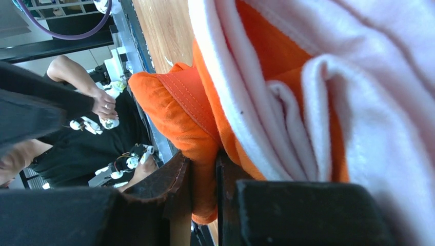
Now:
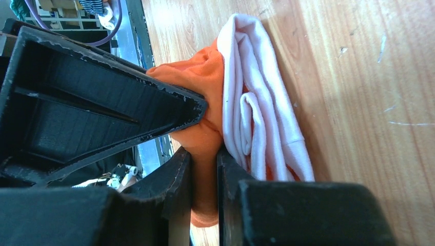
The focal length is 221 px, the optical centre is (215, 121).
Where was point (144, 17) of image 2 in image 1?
[132, 4]
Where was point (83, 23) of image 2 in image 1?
[84, 6]
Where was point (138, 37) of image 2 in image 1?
[131, 24]
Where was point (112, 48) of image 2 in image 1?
[113, 33]
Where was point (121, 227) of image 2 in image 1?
on the gripper
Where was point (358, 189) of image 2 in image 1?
on the gripper
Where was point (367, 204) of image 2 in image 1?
on the gripper
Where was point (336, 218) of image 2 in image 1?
on the gripper
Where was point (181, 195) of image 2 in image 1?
on the gripper
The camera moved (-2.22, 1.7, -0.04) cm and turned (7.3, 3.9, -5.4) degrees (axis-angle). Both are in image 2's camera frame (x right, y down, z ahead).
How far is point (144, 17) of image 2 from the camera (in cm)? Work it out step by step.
In image 1: (132, 4)
Lens distortion: small
Corrected for the turn = (132, 4) rotated by (-7.3, -3.9, 5.4) degrees = (130, 28)
Shift in x = 130 - 144 = -14 px
Pixels from centre = 130 - 215 = -85 px
Depth = (focal length * move right - pixels from centre * move ahead) / shift = (221 * (-2.22) - (-85) * (-0.04)) / (-14) = (-490.62 - 3.4) / (-14) = -494.02 / (-14) = 35.3 cm
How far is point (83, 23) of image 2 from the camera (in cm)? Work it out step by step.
In image 1: (84, 6)
Lens distortion: small
Corrected for the turn = (84, 6) rotated by (-7.3, -3.9, 5.4) degrees = (82, 24)
Shift in x = 82 - 83 = -1 px, too small to triangulate
Estimated depth: about 477.1 cm
